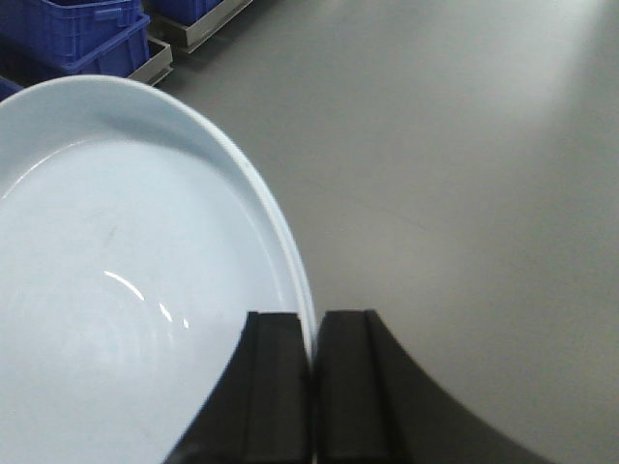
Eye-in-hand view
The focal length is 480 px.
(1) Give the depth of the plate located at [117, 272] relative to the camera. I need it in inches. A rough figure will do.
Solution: Around 6 in.
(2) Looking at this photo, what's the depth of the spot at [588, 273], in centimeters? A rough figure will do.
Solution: It's about 146 cm away.
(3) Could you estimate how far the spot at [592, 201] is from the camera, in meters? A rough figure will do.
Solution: The depth is 1.60 m.
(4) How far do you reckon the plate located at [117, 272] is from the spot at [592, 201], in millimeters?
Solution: It's about 1760 mm.
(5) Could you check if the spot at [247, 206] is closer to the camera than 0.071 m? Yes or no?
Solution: No
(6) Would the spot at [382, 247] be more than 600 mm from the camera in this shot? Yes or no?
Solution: Yes
